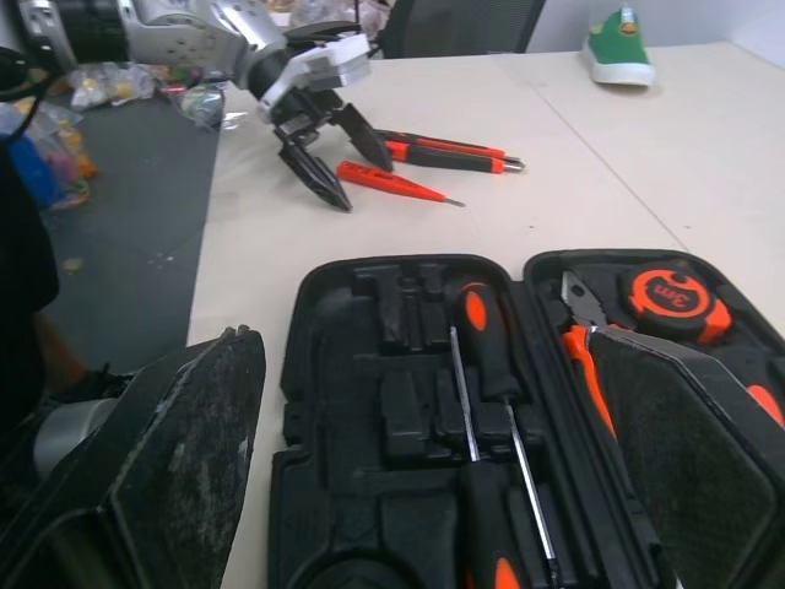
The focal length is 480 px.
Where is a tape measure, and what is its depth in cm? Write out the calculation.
Pixel: (671, 303)
Edges: (622, 293), (726, 309)
Size in the image = √((726 − 622)² + (309 − 293)²) = 105 px
Physical size ≈ 6.3 cm
Distance = focal length × physical size ÷ size in the image = 480 × 6.3 ÷ 105 = 28.8 cm
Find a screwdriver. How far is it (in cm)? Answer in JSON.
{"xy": [494, 557], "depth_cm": 20.2}
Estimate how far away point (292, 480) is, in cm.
22.6
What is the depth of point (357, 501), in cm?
22.6
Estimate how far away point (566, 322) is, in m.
0.303
